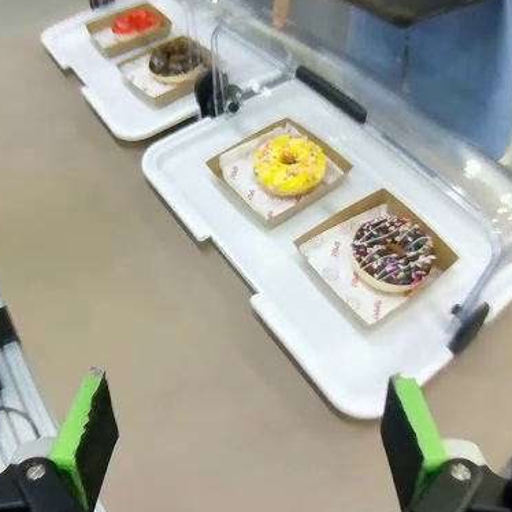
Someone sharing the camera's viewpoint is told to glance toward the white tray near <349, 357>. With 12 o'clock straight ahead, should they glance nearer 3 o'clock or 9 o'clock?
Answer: 3 o'clock
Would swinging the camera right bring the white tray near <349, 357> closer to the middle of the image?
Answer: yes
